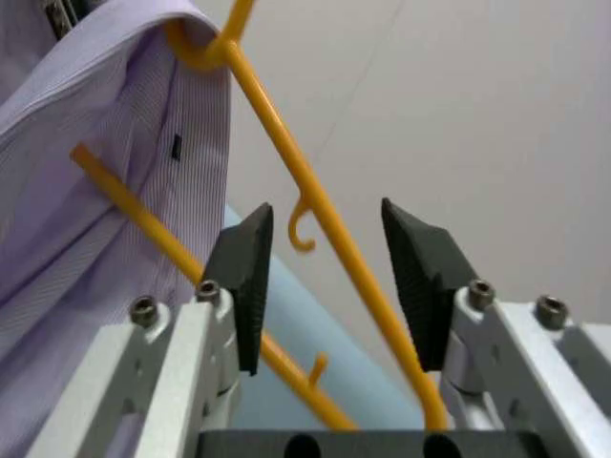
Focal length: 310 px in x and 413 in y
<question>depth of point (369, 29)
In cm, please. Just the number.</question>
<answer>62.7</answer>
<question>Point (290, 346) — depth? In cm, please. Just the number.</question>
<answer>57.5</answer>
<question>Any idea how far point (369, 29) is from point (290, 346)? In cm, please. Just the number.</question>
<answer>49.8</answer>
